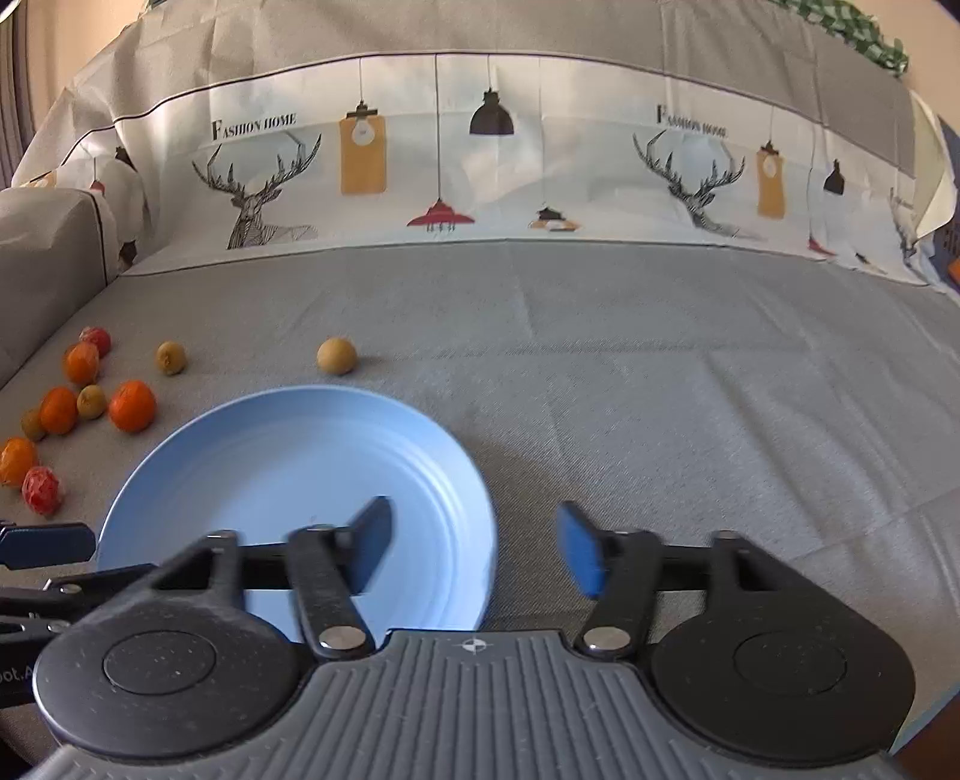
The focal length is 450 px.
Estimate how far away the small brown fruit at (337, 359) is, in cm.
30.8
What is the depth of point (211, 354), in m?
0.325
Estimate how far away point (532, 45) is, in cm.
45.1
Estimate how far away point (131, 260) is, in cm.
47.5
